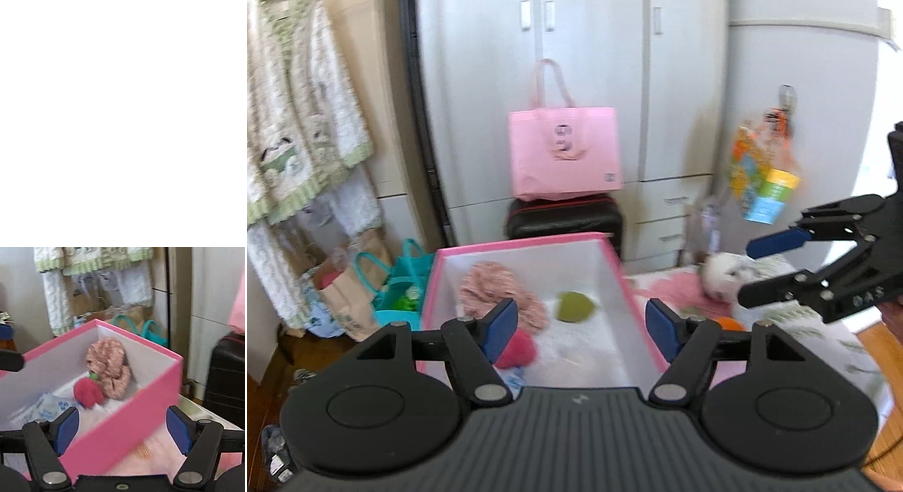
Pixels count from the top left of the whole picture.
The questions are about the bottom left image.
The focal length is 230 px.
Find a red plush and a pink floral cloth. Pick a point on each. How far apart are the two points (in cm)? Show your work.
Red plush: at (87, 392), depth ≈ 37.6 cm
Pink floral cloth: at (109, 363), depth ≈ 40.8 cm
Offset across the image ≈ 5.8 cm
Depth offset = 40.8 - 37.6 = 3.2 cm
Distance = sqrt(offset across the image^2 + depth offset^2) = sqrt(5.8^2 + 3.2^2) = 6.6 cm
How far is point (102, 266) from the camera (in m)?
0.933
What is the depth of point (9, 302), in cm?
136.3
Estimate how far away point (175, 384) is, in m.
0.340
